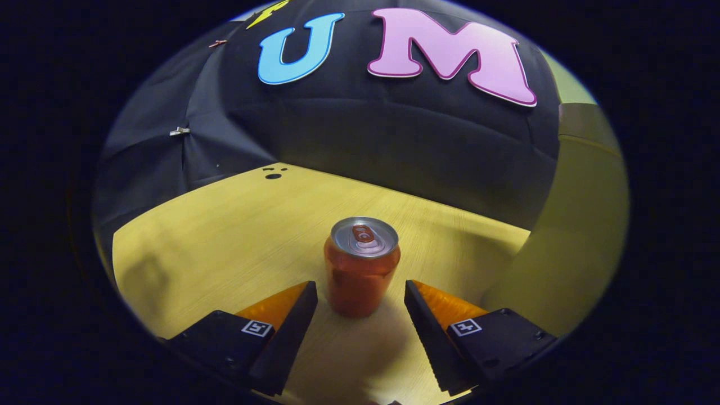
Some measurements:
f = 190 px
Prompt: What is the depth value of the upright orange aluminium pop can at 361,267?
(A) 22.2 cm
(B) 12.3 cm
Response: (B)

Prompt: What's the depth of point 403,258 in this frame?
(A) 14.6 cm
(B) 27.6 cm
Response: (B)

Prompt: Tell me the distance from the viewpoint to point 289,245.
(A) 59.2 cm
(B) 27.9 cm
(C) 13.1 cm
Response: (B)

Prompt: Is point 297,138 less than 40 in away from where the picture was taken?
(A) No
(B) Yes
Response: (B)

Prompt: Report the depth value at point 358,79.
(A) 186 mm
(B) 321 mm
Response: (B)

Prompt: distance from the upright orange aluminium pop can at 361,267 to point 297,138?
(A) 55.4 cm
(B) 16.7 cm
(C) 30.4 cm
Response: (A)

